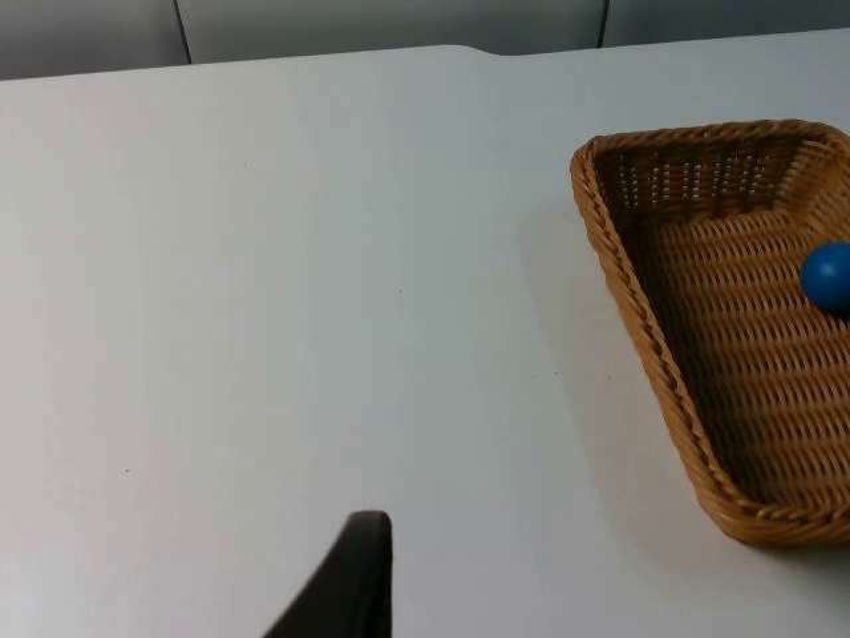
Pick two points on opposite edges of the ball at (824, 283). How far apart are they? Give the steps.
Real size ~ 4.3 cm
Edges: (824, 243), (824, 311)
Size in the image = 311 - 243 = 68 px
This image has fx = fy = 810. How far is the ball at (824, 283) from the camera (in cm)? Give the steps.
Depth = focal length * real size / size in the image = 810 * 4.3 / 68 = 51.2 cm
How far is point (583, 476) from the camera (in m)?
0.454
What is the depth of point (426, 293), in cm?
54.8
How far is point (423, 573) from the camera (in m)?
0.416
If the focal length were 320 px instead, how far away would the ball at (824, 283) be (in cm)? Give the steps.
Depth = focal length * real size / size in the image = 320 * 4.3 / 68 = 20.2 cm
